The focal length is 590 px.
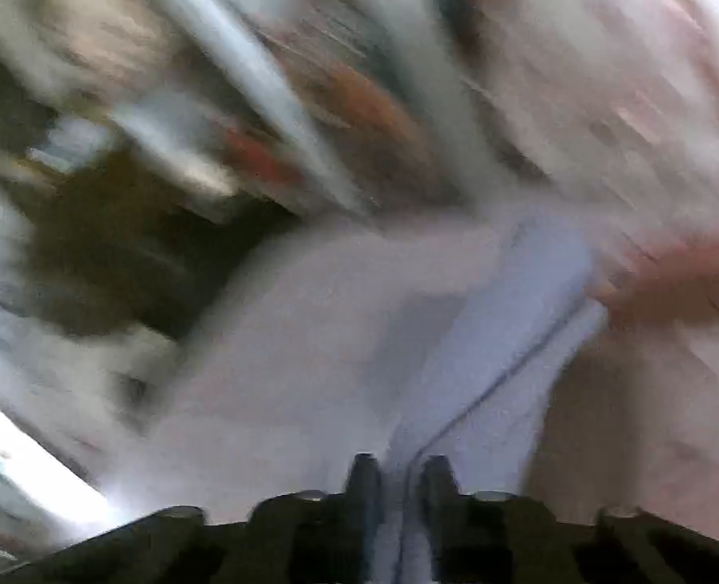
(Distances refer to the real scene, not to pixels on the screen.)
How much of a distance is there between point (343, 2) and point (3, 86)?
161.5 cm

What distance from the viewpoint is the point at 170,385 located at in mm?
682

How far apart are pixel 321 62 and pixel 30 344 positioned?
2.37 metres

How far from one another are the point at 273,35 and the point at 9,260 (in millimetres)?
2283

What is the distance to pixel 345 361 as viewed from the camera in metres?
0.45

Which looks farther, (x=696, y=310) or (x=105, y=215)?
(x=105, y=215)

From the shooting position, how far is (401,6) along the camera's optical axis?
435 mm

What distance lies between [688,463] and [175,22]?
635mm

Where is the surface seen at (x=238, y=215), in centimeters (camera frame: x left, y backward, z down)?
(16.3, -79.3, -10.3)

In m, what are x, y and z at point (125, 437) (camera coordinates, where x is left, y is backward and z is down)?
(0.282, -0.665, 0.171)

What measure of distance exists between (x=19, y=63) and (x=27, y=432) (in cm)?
169.5

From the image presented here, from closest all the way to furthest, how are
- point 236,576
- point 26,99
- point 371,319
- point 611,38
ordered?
point 236,576
point 611,38
point 371,319
point 26,99

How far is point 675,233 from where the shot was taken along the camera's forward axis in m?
0.30

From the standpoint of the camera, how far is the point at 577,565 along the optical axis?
0.07 meters

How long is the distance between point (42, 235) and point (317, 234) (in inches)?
14.90

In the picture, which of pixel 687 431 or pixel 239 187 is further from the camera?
pixel 239 187

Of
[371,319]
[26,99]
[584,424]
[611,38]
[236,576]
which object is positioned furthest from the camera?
[26,99]

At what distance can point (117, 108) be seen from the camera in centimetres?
87.9

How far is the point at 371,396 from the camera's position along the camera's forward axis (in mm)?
388

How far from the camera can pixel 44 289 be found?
725mm

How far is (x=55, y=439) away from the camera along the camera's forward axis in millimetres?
2421

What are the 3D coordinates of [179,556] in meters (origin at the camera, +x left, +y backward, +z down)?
(0.025, -0.073, 0.035)

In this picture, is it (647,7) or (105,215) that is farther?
(105,215)
